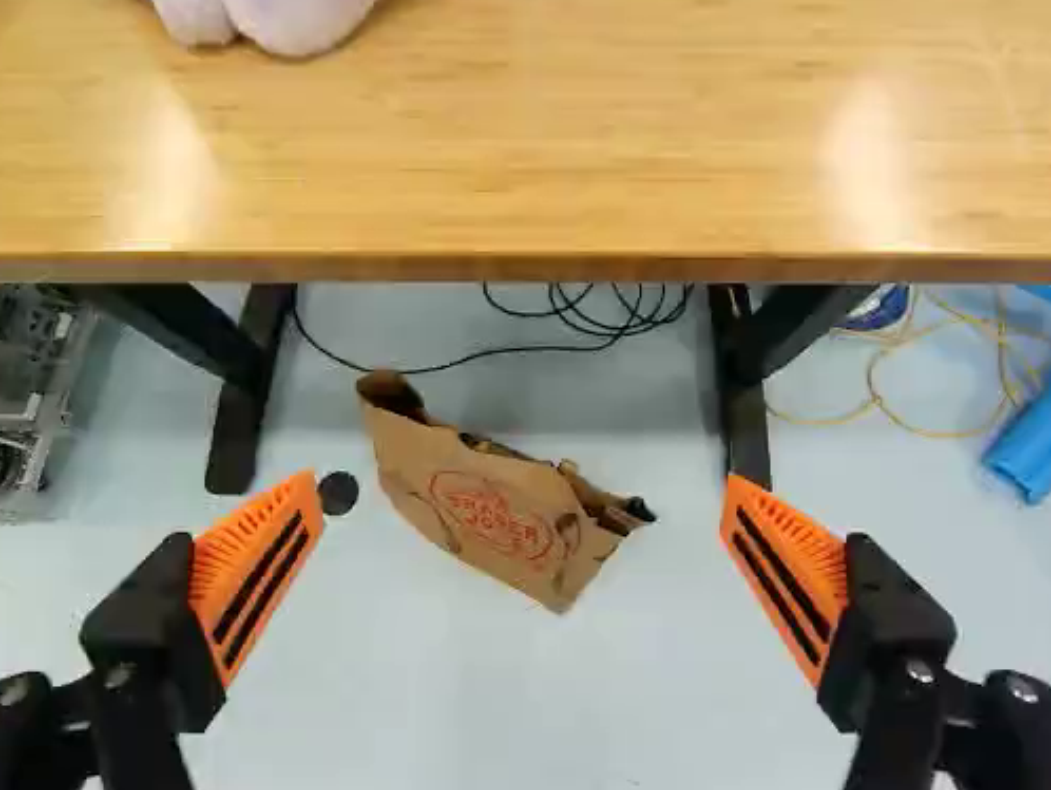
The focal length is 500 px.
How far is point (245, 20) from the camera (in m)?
0.217
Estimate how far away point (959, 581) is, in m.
0.800
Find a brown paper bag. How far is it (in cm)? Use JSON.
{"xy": [524, 520], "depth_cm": 62.2}
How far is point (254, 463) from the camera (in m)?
0.867
